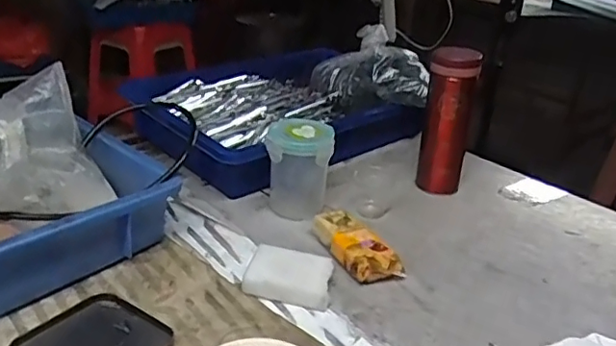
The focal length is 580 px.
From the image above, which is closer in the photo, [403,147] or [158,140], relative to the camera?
[158,140]

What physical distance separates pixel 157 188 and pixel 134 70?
5.255 ft

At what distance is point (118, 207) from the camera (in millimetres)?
542

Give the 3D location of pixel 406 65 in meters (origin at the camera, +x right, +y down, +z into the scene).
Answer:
(0.141, -0.153, 0.829)

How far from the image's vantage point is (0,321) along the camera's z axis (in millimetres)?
497

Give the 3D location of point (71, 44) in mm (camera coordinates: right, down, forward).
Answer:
(-816, -444, 2006)

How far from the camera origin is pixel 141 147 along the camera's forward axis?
79.6 cm

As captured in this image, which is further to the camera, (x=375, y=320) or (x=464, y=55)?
(x=464, y=55)

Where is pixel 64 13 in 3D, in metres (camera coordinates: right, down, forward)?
(-0.812, -0.530, 1.932)

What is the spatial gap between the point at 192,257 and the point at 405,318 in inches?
8.82

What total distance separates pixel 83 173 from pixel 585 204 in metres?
0.611

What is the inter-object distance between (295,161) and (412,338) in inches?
9.12

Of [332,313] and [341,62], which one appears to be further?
[341,62]

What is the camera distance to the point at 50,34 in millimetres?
1969

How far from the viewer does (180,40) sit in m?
2.037

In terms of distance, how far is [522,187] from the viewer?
0.795 m

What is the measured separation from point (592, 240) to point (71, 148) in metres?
0.592

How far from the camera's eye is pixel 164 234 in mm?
632

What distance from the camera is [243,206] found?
705 mm

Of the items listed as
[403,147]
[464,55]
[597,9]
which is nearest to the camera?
[464,55]

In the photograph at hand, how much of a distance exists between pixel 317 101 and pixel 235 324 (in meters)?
0.389

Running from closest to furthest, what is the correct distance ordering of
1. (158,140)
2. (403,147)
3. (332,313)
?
(332,313)
(158,140)
(403,147)

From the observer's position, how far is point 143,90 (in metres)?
0.809
